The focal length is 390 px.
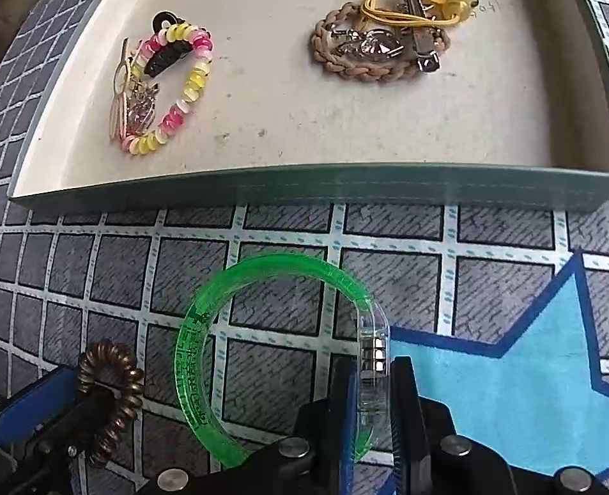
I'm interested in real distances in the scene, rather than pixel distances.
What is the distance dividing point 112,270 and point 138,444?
8.4 centimetres

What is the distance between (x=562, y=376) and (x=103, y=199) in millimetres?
206

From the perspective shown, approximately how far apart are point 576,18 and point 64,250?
0.285m

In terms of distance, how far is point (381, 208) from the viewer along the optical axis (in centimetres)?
14.9

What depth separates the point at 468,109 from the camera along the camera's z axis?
144 millimetres

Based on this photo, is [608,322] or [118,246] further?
[118,246]

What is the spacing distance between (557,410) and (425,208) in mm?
91

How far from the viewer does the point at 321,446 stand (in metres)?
0.073

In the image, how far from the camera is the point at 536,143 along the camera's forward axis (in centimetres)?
13.3

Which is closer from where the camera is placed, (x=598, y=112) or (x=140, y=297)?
(x=598, y=112)

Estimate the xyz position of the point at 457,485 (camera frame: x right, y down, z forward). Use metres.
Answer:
(0.028, 0.046, 0.061)

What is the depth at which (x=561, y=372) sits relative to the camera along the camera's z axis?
0.370 ft

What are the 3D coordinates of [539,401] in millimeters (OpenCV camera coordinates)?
(81, 54, 113)

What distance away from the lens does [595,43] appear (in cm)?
10.5

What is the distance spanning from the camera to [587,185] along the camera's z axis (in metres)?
0.100

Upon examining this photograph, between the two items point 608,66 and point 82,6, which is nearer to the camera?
point 608,66

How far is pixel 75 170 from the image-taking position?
0.211 m

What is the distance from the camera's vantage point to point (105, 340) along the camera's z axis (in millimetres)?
170

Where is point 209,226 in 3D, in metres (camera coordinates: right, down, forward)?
(-0.042, -0.010, 0.170)

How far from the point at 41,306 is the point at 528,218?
0.259 m

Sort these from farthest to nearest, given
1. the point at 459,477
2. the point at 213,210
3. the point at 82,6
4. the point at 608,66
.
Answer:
the point at 82,6 > the point at 213,210 > the point at 608,66 > the point at 459,477

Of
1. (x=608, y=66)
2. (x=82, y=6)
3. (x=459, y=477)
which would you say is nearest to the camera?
(x=459, y=477)

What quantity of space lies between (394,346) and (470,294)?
3.3 cm
